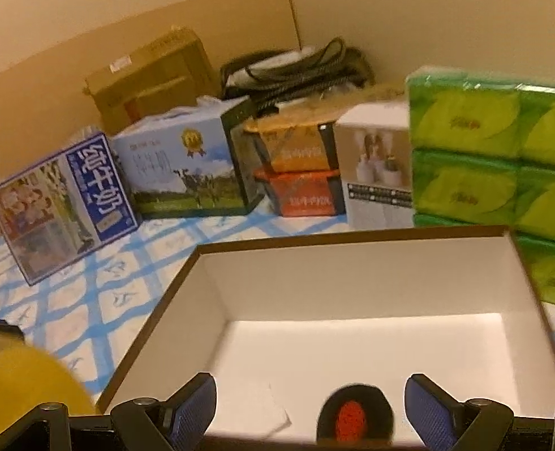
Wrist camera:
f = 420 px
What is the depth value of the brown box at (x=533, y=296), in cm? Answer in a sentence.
From where the picture was taken, the brown box at (x=533, y=296) is about 29.6 cm away.
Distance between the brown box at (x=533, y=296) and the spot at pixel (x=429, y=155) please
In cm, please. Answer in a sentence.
The 3D distance between the brown box at (x=533, y=296) and the spot at pixel (x=429, y=155) comes to 22.4 cm.
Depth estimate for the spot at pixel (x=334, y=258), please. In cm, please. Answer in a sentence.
The range from the camera to the spot at pixel (x=334, y=258) is 44.8 cm.
